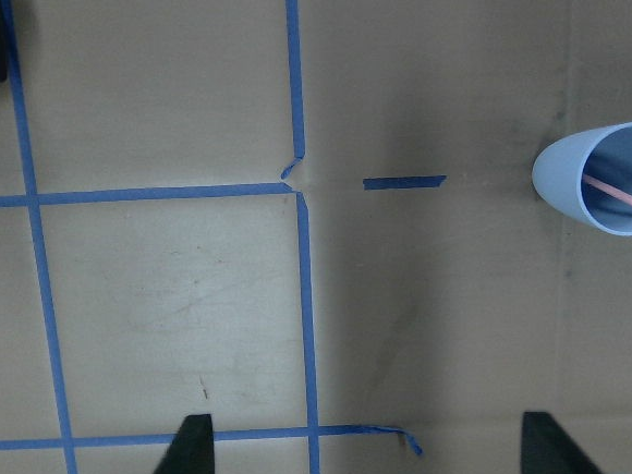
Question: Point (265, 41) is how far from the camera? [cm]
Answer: 43.1 centimeters or so.

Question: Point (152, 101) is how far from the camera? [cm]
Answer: 44.2 centimeters or so.

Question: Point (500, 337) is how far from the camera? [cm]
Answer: 47.5 centimeters or so.

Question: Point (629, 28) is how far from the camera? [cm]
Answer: 42.3 centimeters or so.

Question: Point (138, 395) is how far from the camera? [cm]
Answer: 49.2 centimeters or so.

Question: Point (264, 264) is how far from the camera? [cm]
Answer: 46.6 centimeters or so.

